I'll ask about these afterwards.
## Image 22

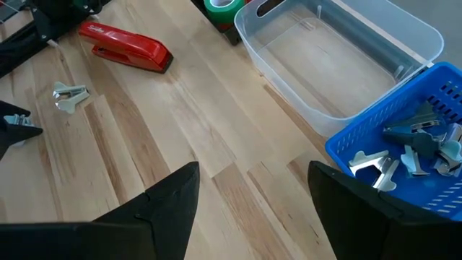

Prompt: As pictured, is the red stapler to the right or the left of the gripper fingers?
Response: Left

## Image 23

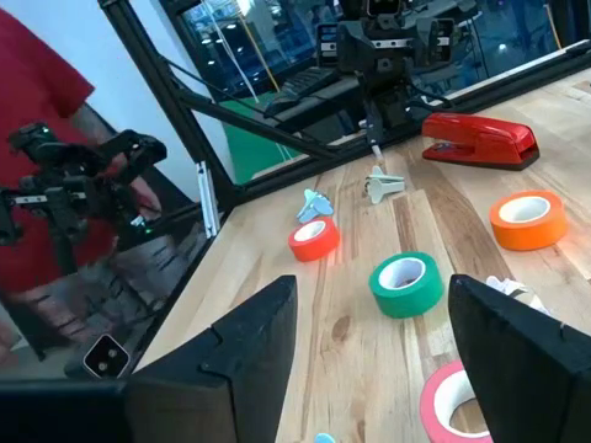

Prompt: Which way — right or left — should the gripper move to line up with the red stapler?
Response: Right

